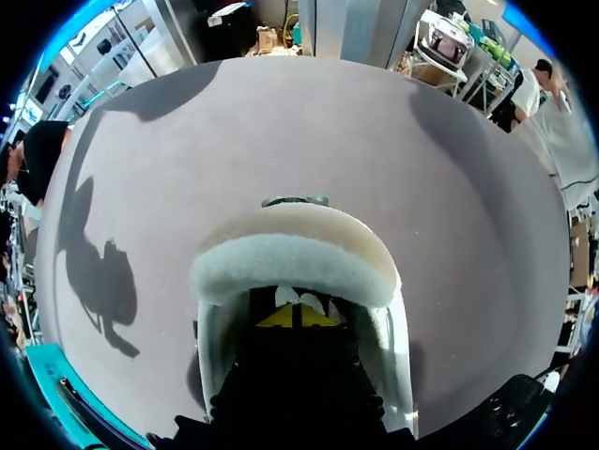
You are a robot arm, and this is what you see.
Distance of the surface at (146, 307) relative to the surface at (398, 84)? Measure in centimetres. 40.1 centimetres.
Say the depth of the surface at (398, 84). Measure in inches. 7.8 inches.
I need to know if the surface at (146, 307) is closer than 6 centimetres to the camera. No.
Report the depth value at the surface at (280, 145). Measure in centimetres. 17.2 centimetres.
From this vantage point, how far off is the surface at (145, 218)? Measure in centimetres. 16.0 centimetres.
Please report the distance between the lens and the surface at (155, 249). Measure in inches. 6.0 inches.
